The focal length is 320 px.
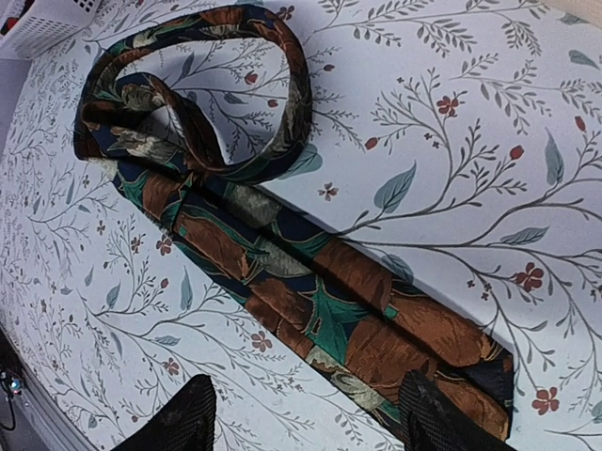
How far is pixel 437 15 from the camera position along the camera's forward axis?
168mm

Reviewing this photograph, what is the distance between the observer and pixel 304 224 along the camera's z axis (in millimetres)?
184

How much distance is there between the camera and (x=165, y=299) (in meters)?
0.225

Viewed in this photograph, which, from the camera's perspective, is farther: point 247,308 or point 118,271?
point 118,271

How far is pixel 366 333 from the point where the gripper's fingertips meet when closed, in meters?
0.074

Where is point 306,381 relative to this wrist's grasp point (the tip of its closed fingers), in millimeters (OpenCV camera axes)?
(1, 44, 87)

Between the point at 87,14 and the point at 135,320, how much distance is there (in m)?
0.421

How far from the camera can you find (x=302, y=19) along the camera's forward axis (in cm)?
20.4

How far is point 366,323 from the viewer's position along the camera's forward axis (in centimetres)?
16.1

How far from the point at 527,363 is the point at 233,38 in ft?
0.988

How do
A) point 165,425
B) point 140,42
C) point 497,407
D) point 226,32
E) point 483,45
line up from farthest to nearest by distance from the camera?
point 140,42 > point 226,32 > point 483,45 > point 497,407 > point 165,425

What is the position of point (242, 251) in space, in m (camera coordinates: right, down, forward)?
(-0.036, 0.017, 0.187)

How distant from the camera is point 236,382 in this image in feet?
0.647

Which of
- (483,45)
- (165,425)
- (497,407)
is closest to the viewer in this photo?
(165,425)

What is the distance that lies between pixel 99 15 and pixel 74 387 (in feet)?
1.636

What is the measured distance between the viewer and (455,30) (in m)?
0.163

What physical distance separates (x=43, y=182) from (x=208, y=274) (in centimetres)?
32.2

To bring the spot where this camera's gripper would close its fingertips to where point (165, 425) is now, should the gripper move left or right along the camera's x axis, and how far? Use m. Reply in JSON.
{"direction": "left", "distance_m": 0.034}

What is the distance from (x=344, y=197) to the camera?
0.598 ft

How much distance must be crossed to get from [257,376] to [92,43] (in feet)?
1.467

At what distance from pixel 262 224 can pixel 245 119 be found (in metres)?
0.076

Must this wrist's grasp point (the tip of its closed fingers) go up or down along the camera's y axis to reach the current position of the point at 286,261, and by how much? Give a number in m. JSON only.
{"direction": "up", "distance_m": 0.031}

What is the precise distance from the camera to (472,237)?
15.4 centimetres

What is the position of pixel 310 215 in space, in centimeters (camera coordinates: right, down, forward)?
(0.5, -0.4, 18.9)

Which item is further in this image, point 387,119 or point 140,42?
point 140,42

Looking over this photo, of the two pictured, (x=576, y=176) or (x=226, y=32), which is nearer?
(x=576, y=176)

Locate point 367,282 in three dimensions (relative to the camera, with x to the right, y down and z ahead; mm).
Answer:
(34, 31, 166)
